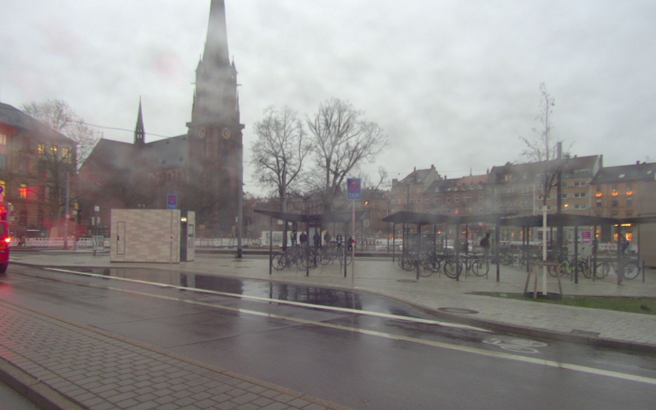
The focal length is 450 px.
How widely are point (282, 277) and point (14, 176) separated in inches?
2459

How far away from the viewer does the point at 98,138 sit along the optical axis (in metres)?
66.0

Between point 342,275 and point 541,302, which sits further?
point 342,275

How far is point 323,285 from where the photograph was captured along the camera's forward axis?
1384cm

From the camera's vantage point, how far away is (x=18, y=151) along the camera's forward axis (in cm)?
7582

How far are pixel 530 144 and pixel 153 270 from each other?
1823 cm

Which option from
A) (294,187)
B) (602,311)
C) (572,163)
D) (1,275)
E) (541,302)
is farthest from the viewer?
(294,187)

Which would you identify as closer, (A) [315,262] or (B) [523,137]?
(B) [523,137]

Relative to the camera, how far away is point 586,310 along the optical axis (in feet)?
32.7

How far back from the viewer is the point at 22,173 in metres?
63.2

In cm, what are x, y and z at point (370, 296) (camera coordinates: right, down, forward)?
(105, 224, 1124)

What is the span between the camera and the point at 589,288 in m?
15.9

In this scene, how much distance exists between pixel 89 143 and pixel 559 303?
68.3 m

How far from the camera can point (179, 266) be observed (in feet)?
73.8

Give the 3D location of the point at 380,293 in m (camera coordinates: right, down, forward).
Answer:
(1.39, 2.29, 11.93)

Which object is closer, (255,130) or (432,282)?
(432,282)

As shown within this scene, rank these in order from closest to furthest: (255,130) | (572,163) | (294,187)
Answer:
(572,163) < (294,187) < (255,130)

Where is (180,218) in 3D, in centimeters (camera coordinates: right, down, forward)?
(-658, 59, 1943)

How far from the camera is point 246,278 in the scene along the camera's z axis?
621 inches

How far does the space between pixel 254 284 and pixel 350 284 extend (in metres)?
3.23

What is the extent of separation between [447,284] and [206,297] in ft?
29.4

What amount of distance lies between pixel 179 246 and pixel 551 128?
1773 cm

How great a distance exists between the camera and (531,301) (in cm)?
1201
